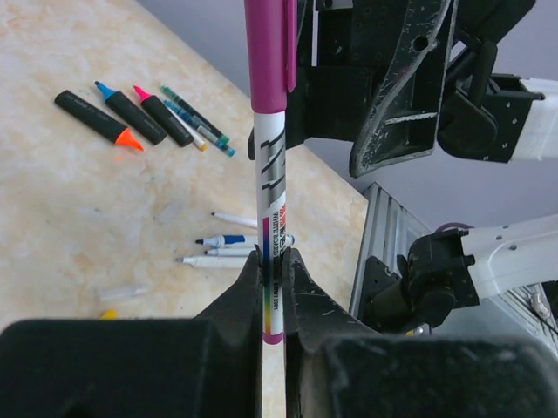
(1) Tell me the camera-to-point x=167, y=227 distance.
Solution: about 15.4 inches
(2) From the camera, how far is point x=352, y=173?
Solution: about 7.2 inches
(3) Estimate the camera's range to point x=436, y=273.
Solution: about 16.0 inches
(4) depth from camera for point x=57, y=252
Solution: about 12.2 inches
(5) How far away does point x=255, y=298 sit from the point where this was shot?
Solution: about 3.8 inches
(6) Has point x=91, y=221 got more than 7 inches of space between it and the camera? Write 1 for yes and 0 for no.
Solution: 1
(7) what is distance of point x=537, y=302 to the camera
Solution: about 35.1 inches
